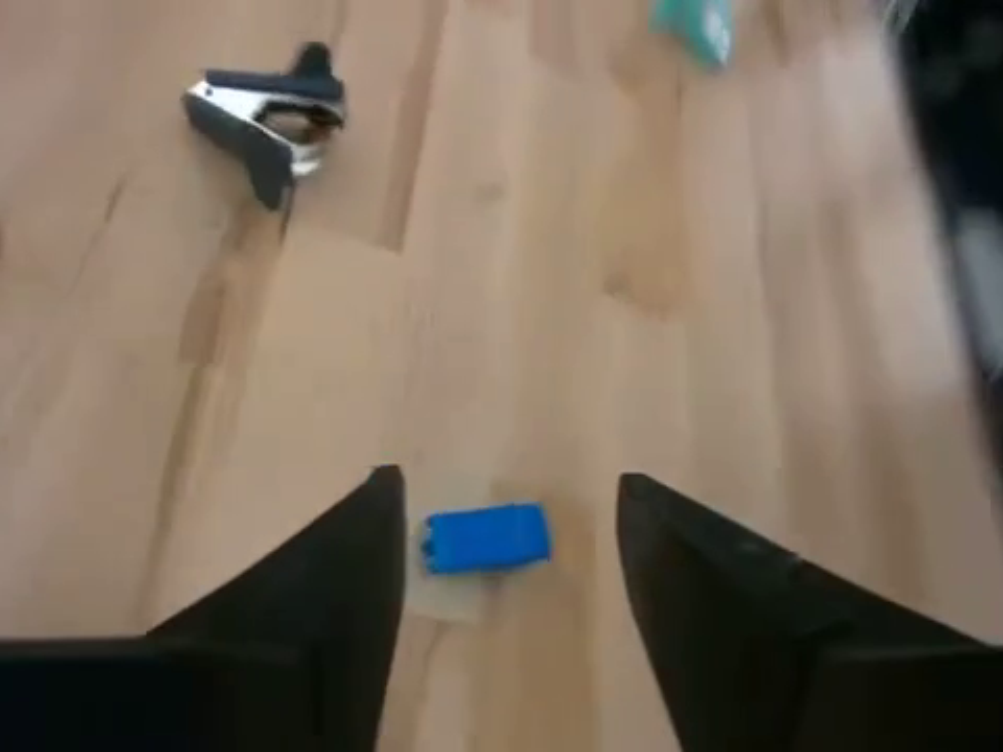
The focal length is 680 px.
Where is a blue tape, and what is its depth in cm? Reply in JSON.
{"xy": [485, 537], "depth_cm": 22.8}
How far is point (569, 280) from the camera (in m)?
0.319
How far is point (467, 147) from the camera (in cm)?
32.6
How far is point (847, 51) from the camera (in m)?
0.562
